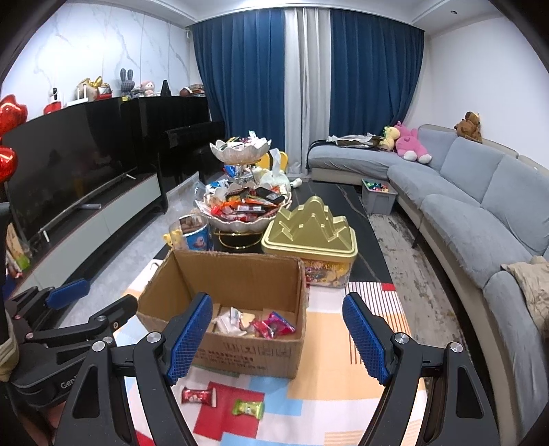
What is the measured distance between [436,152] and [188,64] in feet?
10.729

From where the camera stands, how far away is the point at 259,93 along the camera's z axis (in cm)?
212.3

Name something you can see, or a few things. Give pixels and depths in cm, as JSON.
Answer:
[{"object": "red-wrapped candy", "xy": [199, 395], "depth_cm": 24.4}, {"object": "green-wrapped candy", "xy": [248, 408], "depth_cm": 23.7}, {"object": "open cardboard box", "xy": [247, 353], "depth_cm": 23.6}]

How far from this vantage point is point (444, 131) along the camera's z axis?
58.52 inches

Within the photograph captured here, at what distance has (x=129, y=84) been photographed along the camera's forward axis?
1.152 metres

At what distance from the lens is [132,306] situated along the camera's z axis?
135 mm

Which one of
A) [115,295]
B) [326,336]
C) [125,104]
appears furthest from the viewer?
[125,104]

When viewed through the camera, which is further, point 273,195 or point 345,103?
point 345,103

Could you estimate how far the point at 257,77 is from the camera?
2022 millimetres

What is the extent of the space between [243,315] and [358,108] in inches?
103.80

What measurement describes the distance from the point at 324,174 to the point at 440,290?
1.384m

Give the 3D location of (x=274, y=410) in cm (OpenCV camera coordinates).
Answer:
(-0.5, 27.0, 24.5)

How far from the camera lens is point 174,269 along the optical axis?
0.348 metres

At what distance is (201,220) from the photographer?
1.575 feet

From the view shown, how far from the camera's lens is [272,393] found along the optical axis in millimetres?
271

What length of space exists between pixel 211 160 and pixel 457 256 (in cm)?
228.3

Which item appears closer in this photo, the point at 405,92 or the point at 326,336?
the point at 326,336

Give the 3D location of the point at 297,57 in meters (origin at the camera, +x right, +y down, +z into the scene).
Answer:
(0.232, -2.100, 1.824)
